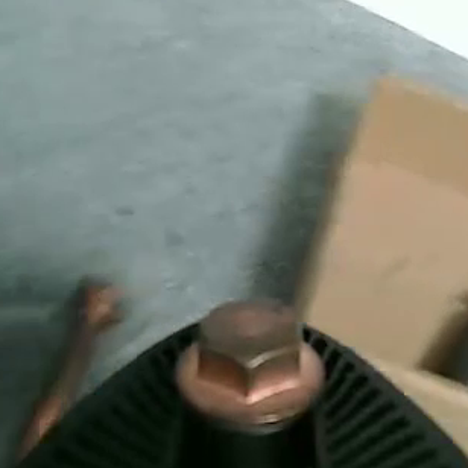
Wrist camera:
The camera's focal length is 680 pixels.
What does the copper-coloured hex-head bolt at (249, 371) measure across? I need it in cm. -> ~2.2 cm.
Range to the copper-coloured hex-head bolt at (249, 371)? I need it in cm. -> ~9.8 cm.
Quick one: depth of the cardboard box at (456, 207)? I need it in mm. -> ~350 mm.
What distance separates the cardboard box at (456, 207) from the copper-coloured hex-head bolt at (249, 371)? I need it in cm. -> ~26.7 cm.
